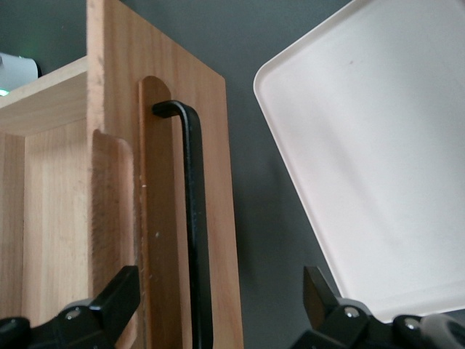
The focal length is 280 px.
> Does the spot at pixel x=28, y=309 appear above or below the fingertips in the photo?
below
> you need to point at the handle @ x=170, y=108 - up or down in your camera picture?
up
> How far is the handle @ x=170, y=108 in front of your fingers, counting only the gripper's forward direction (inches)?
1
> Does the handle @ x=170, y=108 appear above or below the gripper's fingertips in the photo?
above
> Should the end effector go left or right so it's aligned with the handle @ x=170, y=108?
left
